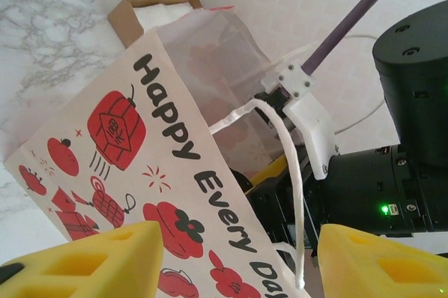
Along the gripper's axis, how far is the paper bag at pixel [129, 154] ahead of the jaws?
Something like 0.101 m.
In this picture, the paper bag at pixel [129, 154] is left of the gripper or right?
Left for the paper bag at pixel [129, 154].
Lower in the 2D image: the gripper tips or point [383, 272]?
In the 2D image, point [383, 272] appears lower than the gripper tips.
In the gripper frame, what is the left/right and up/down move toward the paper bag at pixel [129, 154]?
Move the gripper 0.077 m to the left and 0.030 m down.
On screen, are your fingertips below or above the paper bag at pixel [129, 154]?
In the 2D image, the fingertips are below the paper bag at pixel [129, 154].
